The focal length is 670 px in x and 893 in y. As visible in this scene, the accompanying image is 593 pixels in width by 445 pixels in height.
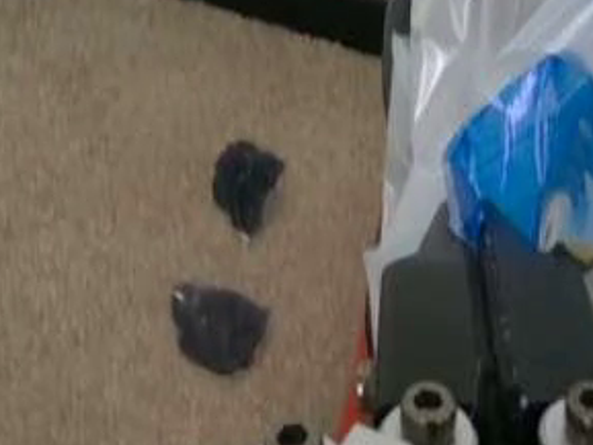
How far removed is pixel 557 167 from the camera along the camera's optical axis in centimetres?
11.7

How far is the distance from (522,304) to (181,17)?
0.50 metres

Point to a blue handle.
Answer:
(548,154)

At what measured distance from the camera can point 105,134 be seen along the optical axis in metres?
0.51

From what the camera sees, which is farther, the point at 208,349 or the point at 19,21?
the point at 19,21

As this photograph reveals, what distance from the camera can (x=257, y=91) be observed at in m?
0.55

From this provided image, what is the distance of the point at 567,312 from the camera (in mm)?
100

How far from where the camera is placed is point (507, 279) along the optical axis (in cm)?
10.7

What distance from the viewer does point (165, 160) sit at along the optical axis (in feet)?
1.66

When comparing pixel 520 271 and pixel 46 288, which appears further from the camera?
pixel 46 288

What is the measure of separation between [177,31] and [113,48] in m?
0.05

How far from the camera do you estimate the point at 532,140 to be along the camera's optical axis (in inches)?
4.65

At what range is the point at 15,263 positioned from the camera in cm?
45.2

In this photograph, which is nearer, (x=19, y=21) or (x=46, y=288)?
(x=46, y=288)

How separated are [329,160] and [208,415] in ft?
0.60

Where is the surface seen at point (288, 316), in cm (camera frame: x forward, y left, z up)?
(46.2, 0.4, -4.9)

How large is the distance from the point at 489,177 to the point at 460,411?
4.3 cm

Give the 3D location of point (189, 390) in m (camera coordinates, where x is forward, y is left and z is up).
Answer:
(0.428, 0.064, -0.078)
